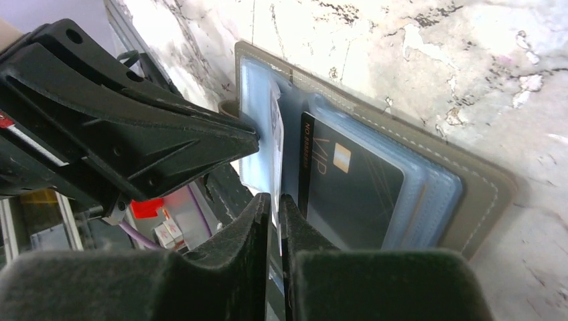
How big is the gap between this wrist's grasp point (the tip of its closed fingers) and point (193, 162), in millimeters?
63

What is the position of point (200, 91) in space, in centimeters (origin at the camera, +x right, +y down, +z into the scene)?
(-7.8, -6.5, 26.6)

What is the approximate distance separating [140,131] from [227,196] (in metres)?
0.161

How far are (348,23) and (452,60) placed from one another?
42 millimetres

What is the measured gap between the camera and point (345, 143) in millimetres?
122

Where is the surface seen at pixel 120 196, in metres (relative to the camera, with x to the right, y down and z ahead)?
(-0.103, 0.022, 0.179)

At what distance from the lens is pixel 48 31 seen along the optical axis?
13.8 centimetres

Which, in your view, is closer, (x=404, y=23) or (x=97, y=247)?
(x=404, y=23)

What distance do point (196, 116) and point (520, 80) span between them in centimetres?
14.7

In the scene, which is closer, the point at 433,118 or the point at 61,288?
the point at 61,288

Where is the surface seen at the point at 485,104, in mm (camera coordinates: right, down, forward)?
(57, -16, 81)

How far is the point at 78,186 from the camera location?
160 millimetres

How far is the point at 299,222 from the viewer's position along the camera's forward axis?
10.1cm

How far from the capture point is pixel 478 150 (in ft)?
0.287

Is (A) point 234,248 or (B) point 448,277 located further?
(A) point 234,248

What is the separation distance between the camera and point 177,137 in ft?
0.537

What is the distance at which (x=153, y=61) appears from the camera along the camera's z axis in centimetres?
36.6

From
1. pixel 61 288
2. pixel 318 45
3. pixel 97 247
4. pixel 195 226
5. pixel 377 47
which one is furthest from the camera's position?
pixel 97 247

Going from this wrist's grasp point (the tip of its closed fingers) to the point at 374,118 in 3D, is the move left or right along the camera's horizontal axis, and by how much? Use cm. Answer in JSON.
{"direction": "right", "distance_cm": 4.0}

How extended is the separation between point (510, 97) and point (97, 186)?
198mm

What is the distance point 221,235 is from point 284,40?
0.329 feet

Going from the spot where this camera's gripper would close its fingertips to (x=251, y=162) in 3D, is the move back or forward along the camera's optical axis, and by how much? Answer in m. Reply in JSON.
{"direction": "forward", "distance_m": 0.049}

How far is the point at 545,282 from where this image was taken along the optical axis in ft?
0.280

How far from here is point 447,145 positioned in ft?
0.308

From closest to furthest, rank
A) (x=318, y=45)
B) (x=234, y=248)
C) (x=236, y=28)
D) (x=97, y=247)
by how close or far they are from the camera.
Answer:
(x=234, y=248) < (x=318, y=45) < (x=236, y=28) < (x=97, y=247)

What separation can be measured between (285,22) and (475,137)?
97mm

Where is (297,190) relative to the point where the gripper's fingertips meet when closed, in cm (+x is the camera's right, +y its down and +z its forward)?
(1.2, -0.3, 1.4)
